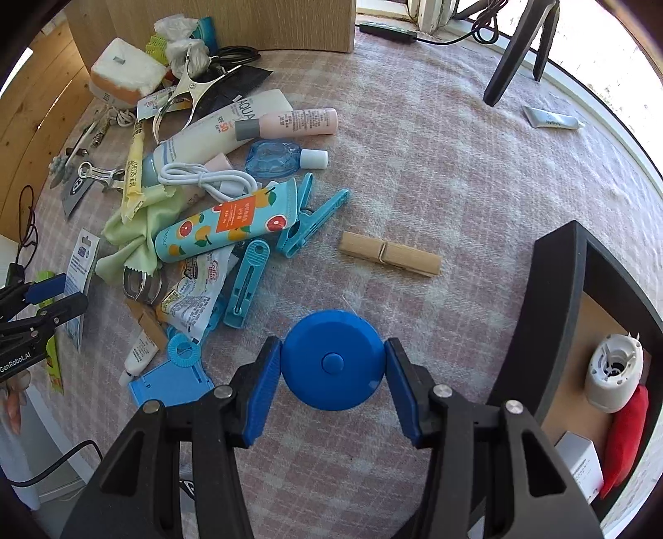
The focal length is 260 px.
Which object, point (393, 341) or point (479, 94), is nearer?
point (393, 341)

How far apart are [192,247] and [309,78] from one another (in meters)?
0.18

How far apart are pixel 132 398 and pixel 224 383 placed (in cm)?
10.4

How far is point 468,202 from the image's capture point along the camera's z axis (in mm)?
154

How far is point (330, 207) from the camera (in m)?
0.15

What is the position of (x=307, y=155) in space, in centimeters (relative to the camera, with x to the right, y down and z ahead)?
(-1.6, -7.9, 15.4)

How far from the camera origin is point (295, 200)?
134 mm

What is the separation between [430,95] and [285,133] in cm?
13.7

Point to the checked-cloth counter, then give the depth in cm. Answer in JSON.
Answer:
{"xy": [434, 174], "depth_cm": 15.9}

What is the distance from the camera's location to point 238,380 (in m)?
0.09

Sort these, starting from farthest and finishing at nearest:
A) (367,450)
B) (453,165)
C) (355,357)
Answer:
1. (453,165)
2. (367,450)
3. (355,357)

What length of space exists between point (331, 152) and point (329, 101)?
58 mm

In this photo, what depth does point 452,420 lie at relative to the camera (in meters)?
0.06

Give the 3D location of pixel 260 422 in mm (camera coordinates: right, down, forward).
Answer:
(-26, 53, 79)

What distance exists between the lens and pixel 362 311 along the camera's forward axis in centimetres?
14.7

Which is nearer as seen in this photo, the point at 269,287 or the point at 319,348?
the point at 319,348

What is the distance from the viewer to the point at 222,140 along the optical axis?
154 mm

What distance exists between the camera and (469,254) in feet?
0.49
